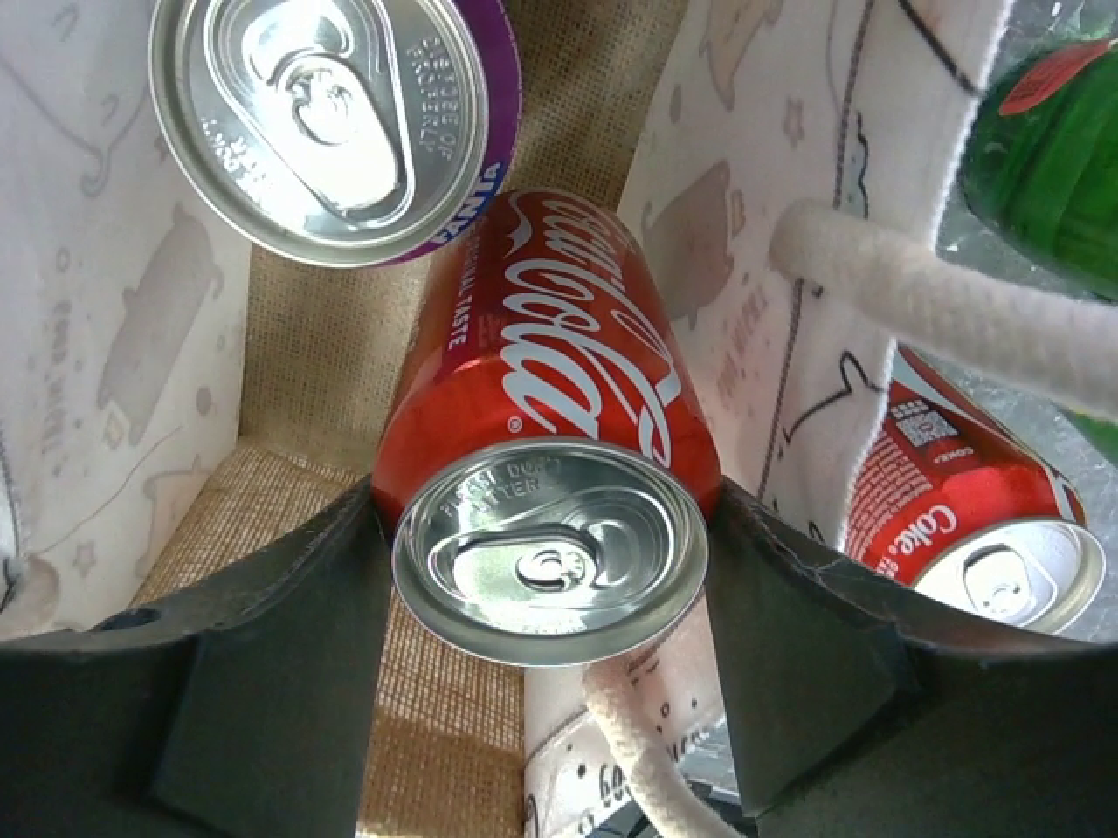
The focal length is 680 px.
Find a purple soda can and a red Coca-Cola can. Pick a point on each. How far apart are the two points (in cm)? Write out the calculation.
Purple soda can: pixel (343, 130), depth ~ 11.4 cm
Red Coca-Cola can: pixel (549, 475), depth ~ 10.5 cm
Gap in the image plane ~ 6.7 cm
Depth gap = 11.4 - 10.5 = 0.9 cm
Distance = sqrt(gap in the image plane**2 + depth gap**2) = sqrt(6.7**2 + 0.9**2) = 6.8 cm
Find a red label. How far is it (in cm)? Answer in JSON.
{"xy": [1061, 65], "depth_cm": 20.2}
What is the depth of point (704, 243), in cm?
16.0
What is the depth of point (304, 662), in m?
0.09
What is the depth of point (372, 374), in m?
0.26
